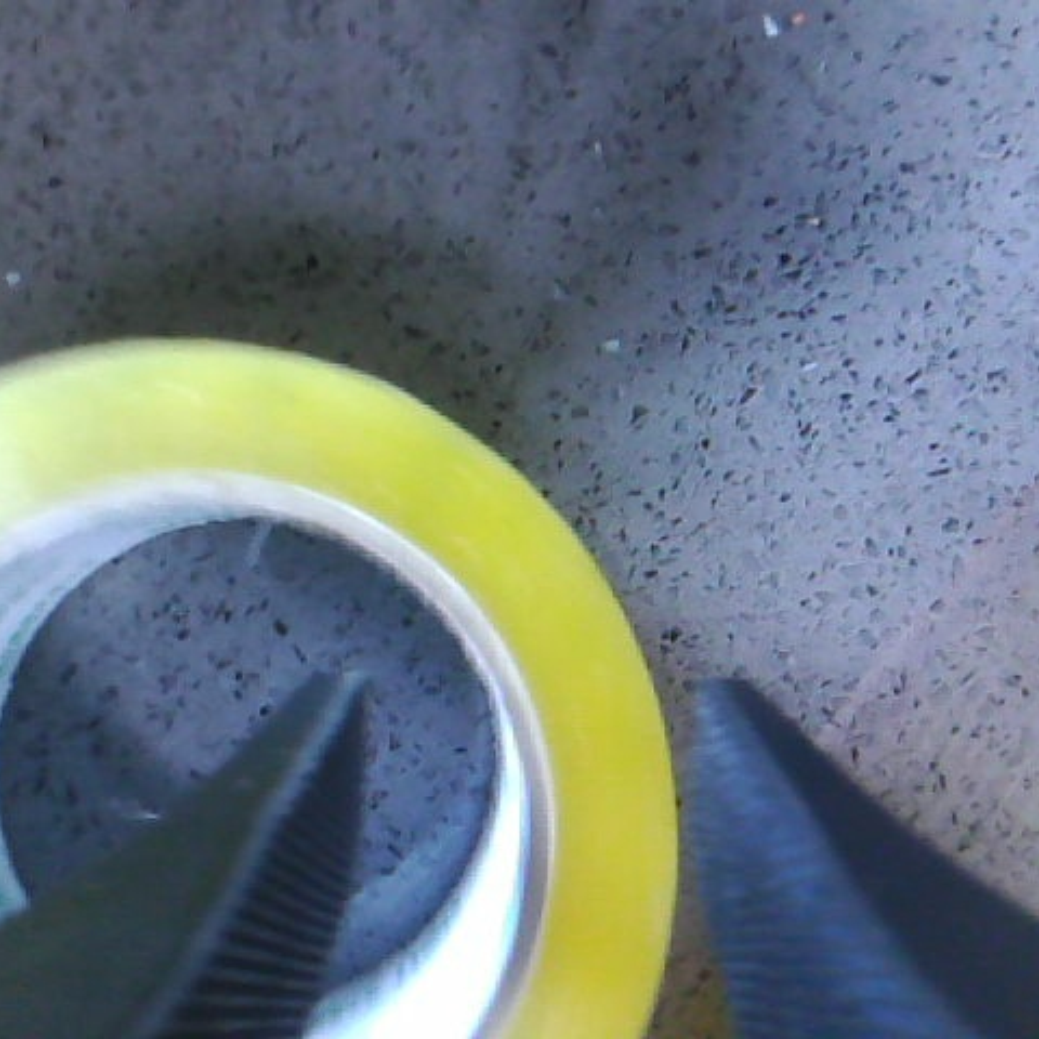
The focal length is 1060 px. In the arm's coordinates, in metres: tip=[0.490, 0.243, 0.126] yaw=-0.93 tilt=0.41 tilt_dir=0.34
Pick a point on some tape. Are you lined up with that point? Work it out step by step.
Tape: pixel (53, 464)
Spot straight below the gripper: (557, 787)
Offset right in the image ≈ -0.052 m
Offset up in the image ≈ 0.036 m
Image right, in the arm's axes = (cos(yaw), sin(yaw)) = (cos(-0.93), sin(-0.93)) = (0.598, -0.802)
Image up, in the arm's axes = (-sin(yaw), cos(yaw)) = (0.802, 0.598)
Move = offset right · image right + offset up · image up = -0.052 · (0.598, -0.802) + 0.036 · (0.802, 0.598) = (-0.002, 0.063) m
Goal = tip + move = (0.490, 0.243) + (-0.002, 0.063) = (0.488, 0.306) m
Length of the move = √((-0.002)² + 0.063²) = 0.063 m
Lined up (within 0.02 m)? 0.063 ≥ 0.02, so no
